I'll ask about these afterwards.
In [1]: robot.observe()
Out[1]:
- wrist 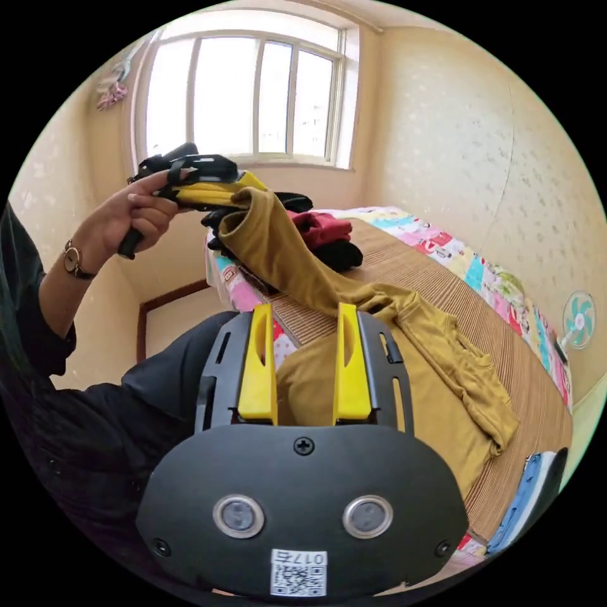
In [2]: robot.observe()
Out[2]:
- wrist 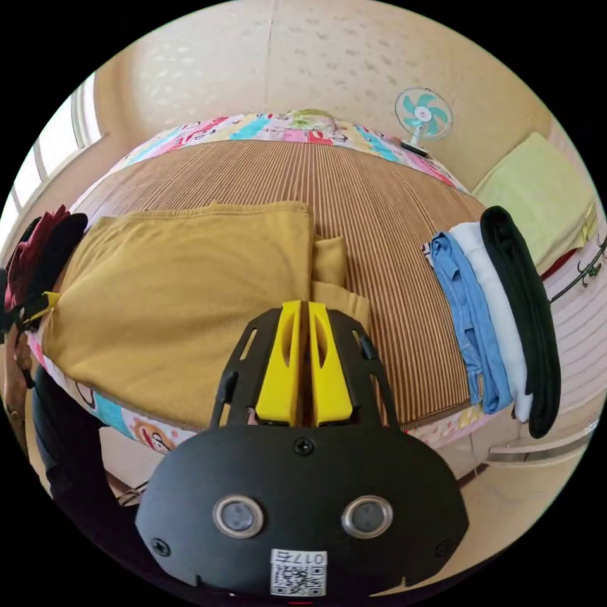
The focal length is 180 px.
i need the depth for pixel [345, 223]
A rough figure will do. About 15 inches
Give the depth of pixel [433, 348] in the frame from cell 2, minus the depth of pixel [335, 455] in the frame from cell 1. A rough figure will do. 9 inches
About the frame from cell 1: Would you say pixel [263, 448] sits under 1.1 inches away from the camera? No
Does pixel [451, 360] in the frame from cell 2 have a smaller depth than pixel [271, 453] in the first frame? No
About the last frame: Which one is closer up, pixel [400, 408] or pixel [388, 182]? Pixel [400, 408]
